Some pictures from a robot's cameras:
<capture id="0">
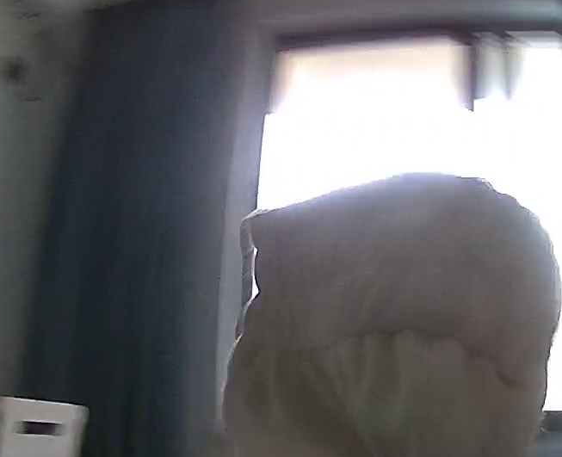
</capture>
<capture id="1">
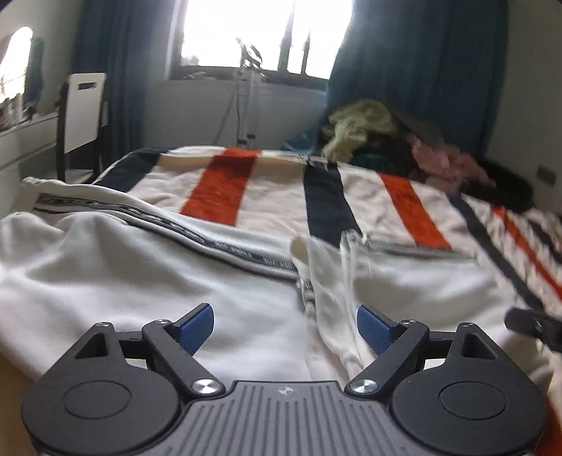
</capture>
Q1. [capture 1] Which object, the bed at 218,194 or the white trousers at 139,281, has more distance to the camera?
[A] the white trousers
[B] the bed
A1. [B]

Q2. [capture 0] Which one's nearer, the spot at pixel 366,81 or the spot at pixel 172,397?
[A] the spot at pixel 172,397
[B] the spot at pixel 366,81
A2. [A]

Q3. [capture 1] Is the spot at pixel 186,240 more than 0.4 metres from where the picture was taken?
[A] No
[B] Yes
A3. [A]

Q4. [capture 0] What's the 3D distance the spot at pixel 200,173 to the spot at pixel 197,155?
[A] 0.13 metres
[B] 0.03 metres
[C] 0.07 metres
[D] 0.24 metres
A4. [C]

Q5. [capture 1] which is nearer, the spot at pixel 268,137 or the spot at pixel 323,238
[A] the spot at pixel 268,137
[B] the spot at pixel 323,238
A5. [B]

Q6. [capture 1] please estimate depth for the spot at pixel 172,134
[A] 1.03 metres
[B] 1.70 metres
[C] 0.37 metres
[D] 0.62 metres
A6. [B]

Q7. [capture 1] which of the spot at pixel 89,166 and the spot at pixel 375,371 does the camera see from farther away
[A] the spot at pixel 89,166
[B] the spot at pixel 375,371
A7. [A]

